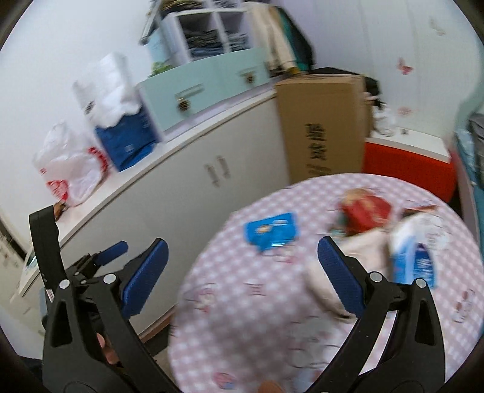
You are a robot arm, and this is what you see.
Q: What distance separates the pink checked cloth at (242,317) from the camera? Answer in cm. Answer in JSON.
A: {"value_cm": 21.5}
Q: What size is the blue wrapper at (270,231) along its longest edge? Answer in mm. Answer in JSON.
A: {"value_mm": 89}
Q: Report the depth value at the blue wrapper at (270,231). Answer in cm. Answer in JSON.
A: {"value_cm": 29.9}
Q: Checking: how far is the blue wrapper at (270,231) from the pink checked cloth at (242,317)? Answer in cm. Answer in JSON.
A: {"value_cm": 14.6}
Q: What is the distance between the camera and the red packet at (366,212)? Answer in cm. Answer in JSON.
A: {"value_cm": 22.4}
